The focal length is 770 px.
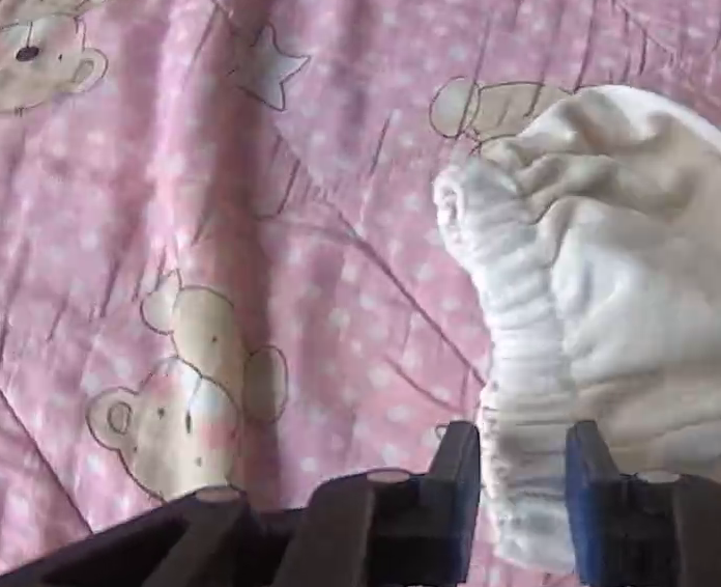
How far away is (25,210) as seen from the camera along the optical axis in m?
0.208

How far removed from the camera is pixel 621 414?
146 mm

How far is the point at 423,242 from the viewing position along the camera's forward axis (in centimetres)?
21.1

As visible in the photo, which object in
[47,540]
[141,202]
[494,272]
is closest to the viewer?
[494,272]

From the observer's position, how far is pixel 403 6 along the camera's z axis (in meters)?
0.230

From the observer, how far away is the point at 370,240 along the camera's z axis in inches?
8.32

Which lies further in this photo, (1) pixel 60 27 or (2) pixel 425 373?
(1) pixel 60 27

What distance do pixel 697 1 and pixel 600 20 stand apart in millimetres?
41

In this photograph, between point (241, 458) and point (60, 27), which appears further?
point (60, 27)

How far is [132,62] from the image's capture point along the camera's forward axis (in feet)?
0.719

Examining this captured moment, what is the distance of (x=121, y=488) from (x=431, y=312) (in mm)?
94

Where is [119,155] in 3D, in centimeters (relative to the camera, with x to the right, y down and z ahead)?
(-7.0, -3.8, 21.2)

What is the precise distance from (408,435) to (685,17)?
0.168 metres

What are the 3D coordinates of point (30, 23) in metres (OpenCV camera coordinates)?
(-0.110, -0.084, 0.224)

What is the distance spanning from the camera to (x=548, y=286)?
15.8 cm

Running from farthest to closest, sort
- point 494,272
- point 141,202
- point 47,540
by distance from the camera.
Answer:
point 141,202 > point 47,540 > point 494,272

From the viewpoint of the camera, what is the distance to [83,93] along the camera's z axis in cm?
21.7

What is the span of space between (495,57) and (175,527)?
0.591 feet

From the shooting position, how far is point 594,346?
15.2 cm

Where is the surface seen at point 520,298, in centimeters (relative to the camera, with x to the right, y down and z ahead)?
(3.3, 0.1, 15.9)

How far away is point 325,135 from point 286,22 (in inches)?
1.61

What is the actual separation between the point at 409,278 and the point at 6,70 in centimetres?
14.3

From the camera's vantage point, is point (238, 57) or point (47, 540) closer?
point (47, 540)
